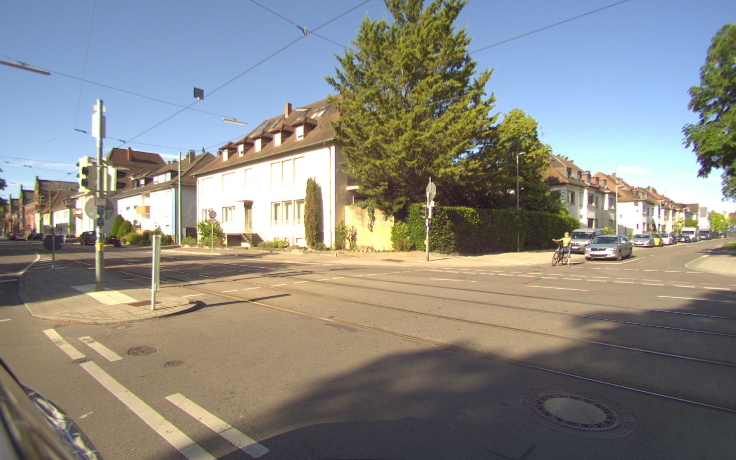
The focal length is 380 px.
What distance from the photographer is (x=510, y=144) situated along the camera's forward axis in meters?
22.8

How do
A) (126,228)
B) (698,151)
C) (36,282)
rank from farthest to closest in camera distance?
1. (126,228)
2. (698,151)
3. (36,282)

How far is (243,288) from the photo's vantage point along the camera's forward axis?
34.0 ft

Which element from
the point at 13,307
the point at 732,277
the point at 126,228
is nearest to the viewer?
the point at 13,307

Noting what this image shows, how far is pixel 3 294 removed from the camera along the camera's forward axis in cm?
975

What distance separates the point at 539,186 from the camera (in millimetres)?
34821

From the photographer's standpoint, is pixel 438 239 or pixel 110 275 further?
pixel 438 239

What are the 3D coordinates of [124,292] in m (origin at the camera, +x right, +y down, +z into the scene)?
(-5.78, 1.50, 9.29)

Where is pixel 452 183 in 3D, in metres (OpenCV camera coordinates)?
(5.14, -2.50, 21.76)

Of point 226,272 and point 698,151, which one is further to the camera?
point 698,151

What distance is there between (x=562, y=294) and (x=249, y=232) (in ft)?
96.8

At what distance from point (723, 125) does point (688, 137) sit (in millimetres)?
1398

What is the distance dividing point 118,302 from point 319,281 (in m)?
5.22

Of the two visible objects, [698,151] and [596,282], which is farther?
[698,151]

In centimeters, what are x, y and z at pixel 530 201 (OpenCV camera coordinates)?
(1516, -238, 3442)

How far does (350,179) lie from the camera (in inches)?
1050

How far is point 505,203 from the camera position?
32.5 m

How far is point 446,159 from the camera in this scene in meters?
20.8

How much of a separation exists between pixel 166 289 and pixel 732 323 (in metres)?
11.6

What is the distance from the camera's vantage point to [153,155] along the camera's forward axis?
78197mm

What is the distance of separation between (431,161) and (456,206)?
333cm

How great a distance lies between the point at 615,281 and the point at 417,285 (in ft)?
21.7

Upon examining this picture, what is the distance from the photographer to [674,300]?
8265 mm
